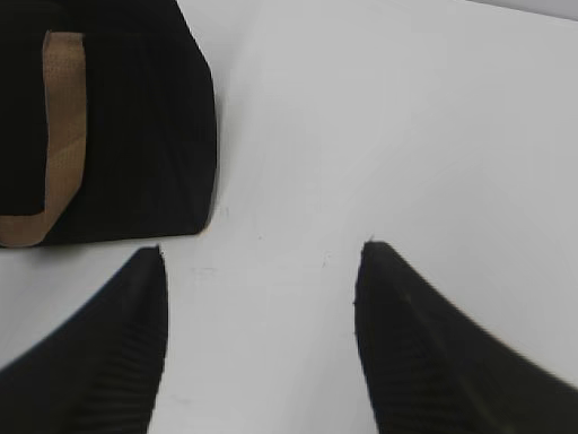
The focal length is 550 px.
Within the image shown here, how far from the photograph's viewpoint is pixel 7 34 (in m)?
0.331

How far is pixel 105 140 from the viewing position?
0.380m

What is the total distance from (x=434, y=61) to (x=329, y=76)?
10.7 centimetres

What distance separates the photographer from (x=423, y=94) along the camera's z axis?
536 mm

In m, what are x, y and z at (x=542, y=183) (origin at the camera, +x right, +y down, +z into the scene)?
(0.218, -0.029, 0.488)

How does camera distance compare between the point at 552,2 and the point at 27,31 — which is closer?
the point at 27,31

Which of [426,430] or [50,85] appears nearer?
[426,430]

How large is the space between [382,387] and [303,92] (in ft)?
1.517

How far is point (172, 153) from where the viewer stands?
393mm

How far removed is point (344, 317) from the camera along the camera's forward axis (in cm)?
43.8

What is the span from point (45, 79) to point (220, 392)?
249 mm

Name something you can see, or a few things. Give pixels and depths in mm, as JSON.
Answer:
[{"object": "bag", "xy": [132, 115], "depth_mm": 366}]

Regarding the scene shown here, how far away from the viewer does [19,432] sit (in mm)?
60

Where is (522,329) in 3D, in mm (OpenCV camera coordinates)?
(173, 83, 431)

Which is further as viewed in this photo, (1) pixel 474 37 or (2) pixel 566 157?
(1) pixel 474 37

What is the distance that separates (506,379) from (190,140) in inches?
14.77

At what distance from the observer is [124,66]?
34.0 centimetres

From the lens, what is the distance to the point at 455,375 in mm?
76
